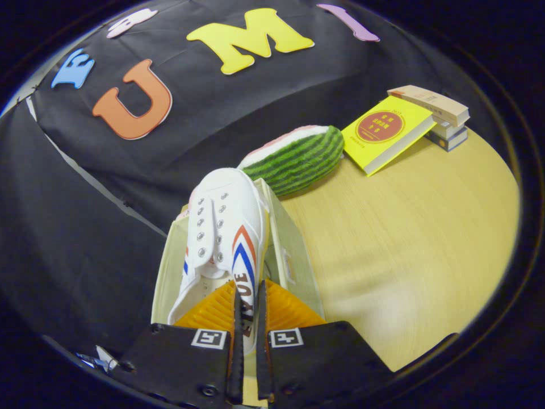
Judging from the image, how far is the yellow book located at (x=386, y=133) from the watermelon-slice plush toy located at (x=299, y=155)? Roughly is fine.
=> about 24 centimetres
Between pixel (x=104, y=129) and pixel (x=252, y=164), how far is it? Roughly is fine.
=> about 67 centimetres
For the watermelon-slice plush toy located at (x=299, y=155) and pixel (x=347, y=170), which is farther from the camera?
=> pixel (x=347, y=170)
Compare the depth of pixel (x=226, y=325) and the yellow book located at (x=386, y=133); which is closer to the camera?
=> pixel (x=226, y=325)
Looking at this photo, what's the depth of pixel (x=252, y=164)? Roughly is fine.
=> about 38 centimetres
